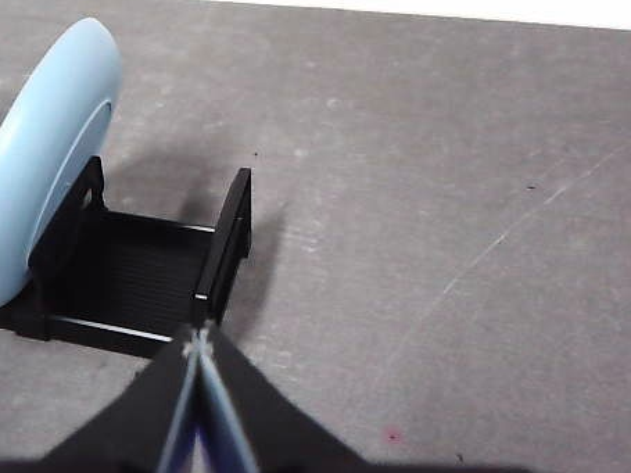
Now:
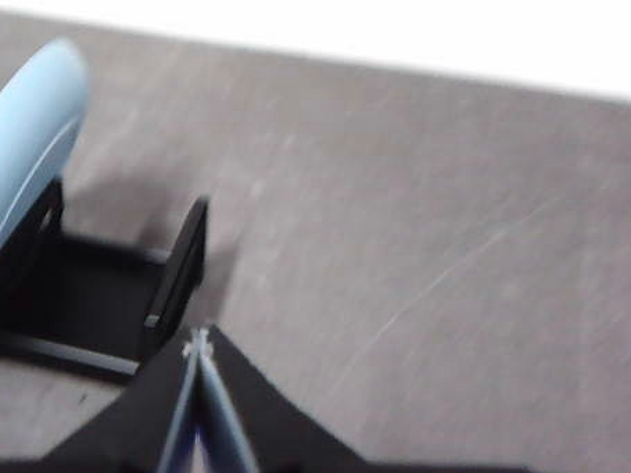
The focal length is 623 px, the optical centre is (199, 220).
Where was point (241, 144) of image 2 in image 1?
[282, 110]
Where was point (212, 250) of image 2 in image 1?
[258, 219]
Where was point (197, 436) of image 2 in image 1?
on the gripper
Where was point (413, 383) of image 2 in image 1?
[478, 348]
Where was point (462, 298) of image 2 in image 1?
[525, 257]
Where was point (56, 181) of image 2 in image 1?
[94, 158]
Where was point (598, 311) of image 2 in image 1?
out of view
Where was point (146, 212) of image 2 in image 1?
[187, 186]
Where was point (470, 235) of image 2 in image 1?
[531, 190]
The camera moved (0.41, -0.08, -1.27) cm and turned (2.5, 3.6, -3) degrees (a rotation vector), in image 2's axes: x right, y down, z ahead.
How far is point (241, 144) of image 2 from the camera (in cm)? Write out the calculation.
Same point in image 1: (282, 110)
Lens distortion: small
Without the rotation = (282, 110) rotated by (-2.5, -3.6, 3) degrees = (247, 142)
Disparity in x = 247 − 241 = 6 px, too small to triangulate
Depth ≈ 62.8 cm
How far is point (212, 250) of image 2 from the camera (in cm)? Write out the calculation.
Same point in image 1: (258, 219)
Lens distortion: small
Without the rotation = (258, 219) rotated by (-2.5, -3.6, 3) degrees = (218, 248)
Disparity in x = 218 − 212 = 6 px, too small to triangulate
Depth ≈ 51.5 cm
